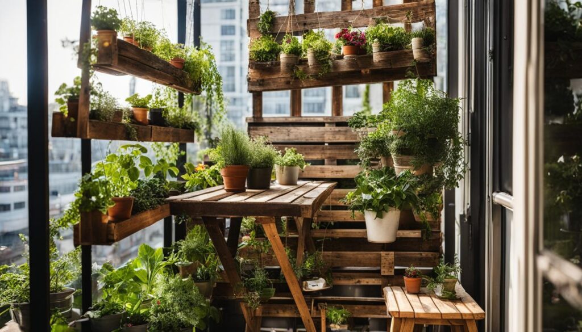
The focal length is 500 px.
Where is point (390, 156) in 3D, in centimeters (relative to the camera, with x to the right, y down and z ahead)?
(78, -7, 395)

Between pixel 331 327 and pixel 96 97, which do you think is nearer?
pixel 96 97

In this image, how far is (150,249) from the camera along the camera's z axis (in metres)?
3.64

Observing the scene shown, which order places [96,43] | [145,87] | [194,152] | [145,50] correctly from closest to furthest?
[96,43] → [145,50] → [145,87] → [194,152]

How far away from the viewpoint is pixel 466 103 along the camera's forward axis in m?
4.00

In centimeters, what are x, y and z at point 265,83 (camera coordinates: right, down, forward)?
(-23, -73, 447)

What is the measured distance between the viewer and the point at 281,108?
4949mm

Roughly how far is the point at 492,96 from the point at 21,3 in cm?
296

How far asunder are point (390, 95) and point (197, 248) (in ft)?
7.26

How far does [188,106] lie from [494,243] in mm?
2558

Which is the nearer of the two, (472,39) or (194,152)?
(472,39)

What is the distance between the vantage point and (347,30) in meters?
4.18

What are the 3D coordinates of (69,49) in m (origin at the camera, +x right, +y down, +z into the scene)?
(-1.06, -0.56, 2.40)

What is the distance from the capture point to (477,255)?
375 cm

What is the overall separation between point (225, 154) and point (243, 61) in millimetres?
2315

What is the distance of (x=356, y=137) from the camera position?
4.51 meters

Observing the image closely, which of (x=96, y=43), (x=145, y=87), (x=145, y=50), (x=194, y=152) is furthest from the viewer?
(x=194, y=152)

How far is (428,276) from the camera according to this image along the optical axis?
4078 mm

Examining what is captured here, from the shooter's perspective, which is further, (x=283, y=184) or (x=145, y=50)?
(x=283, y=184)

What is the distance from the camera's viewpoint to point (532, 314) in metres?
1.89

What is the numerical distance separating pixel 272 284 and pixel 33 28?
2.74 metres

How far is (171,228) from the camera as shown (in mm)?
4336

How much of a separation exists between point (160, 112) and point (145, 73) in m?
0.41
